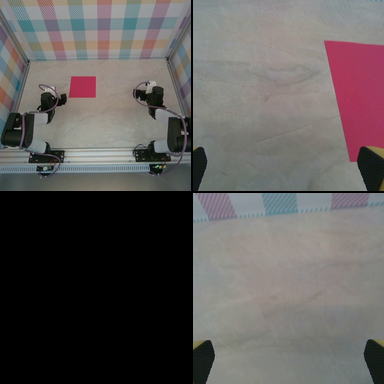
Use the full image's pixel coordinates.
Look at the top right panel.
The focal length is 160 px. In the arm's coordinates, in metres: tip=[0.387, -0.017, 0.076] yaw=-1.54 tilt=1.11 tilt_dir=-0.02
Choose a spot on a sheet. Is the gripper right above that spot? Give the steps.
Sheet: at (372, 100)
Spot straight below the gripper: (275, 175)
Gap right in the image ~ 0.121 m
Gap up in the image ~ 0.084 m
Image right, in the arm's axes = (cos(yaw), sin(yaw)) = (cos(-1.54), sin(-1.54)) = (0.031, -1.000)
Image up, in the arm's axes = (-sin(yaw), cos(yaw)) = (1.000, 0.031)
Move = gap right * image right + gap up * image up = 0.121 * (0.031, -1.000) + 0.084 * (1.000, 0.031) = (0.088, -0.118) m
Goal = tip + move = (0.387, -0.017) + (0.088, -0.118) = (0.475, -0.135) m
Distance to move = sqrt(0.088**2 + (-0.118)**2) = 0.147 m
Lined up (within 0.02 m)? 0.147 >= 0.02, so no
